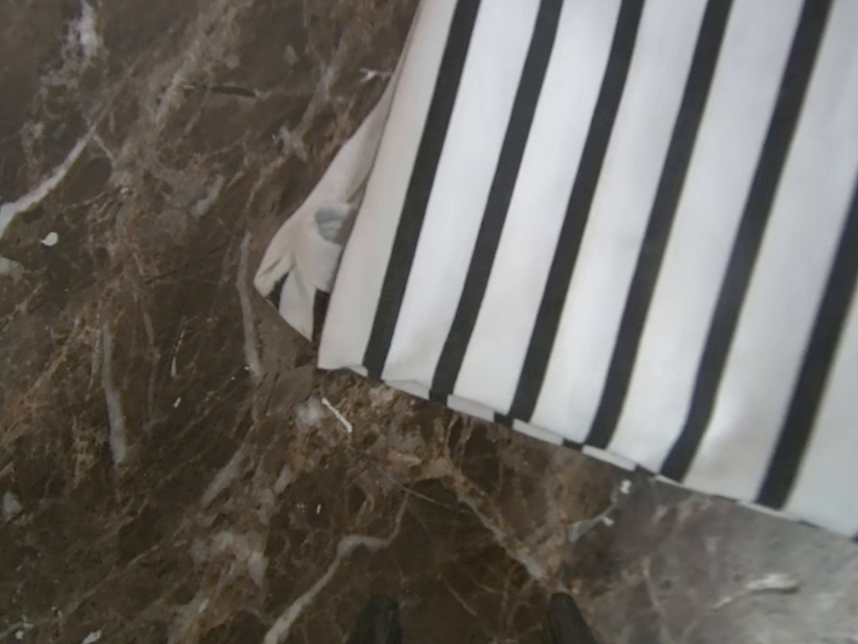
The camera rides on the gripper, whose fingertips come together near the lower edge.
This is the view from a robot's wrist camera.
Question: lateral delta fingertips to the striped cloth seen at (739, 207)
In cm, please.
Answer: right: 5.9 cm

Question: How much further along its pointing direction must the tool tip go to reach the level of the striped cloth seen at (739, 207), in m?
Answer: approx. 0.045 m

